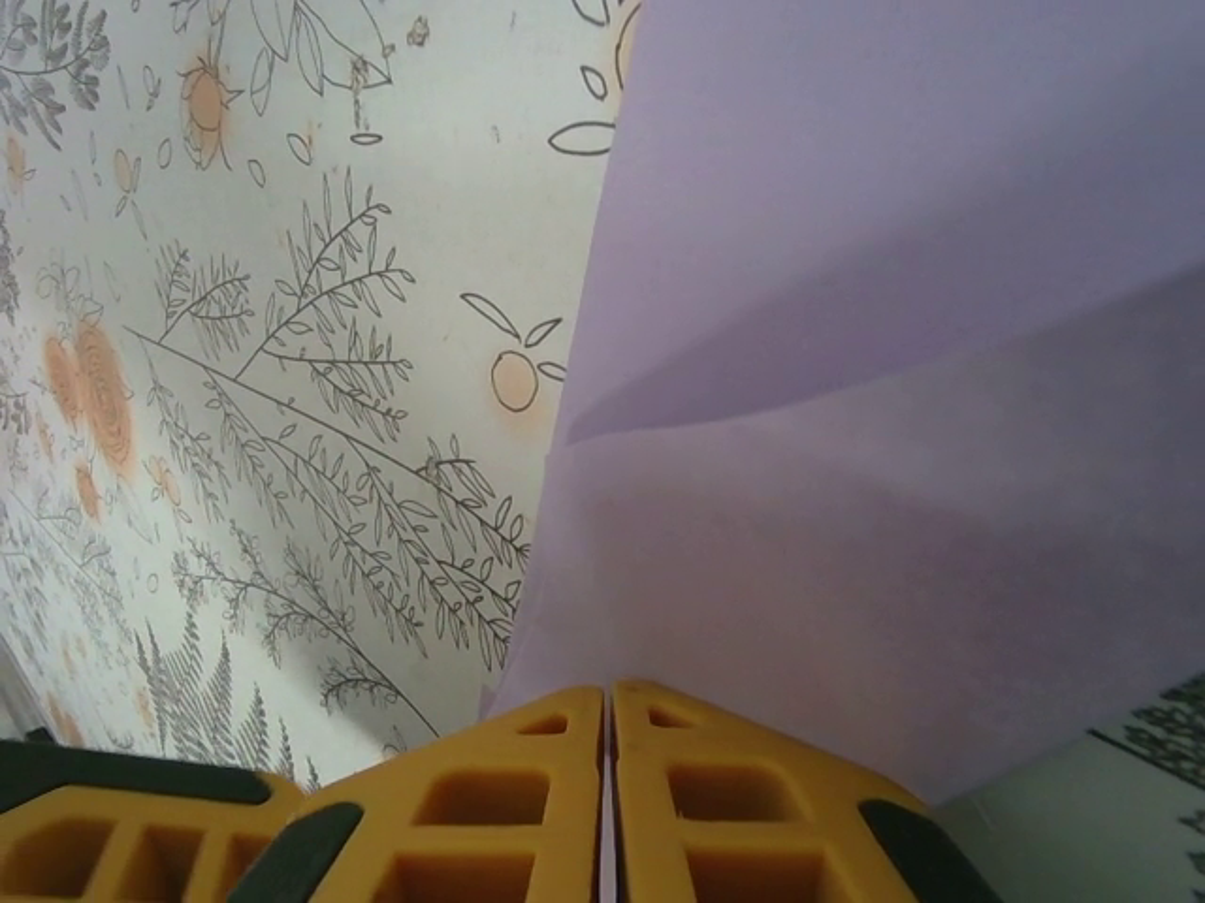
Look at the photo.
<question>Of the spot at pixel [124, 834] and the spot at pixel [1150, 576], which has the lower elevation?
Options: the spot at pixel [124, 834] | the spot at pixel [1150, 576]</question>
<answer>the spot at pixel [1150, 576]</answer>
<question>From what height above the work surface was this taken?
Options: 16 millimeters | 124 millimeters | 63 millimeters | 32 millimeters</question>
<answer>63 millimeters</answer>
